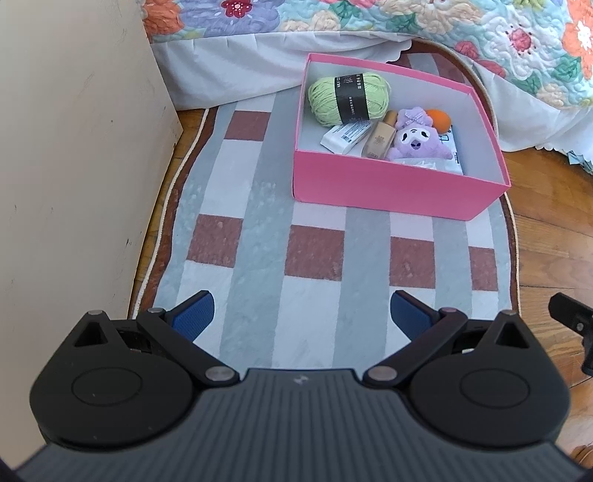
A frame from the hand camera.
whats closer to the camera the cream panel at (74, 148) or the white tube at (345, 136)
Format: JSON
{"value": "cream panel"}

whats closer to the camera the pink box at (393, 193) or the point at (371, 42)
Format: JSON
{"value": "pink box at (393, 193)"}

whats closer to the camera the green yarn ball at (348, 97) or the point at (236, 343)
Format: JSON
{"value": "point at (236, 343)"}

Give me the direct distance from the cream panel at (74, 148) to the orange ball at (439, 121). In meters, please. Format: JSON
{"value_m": 0.498}

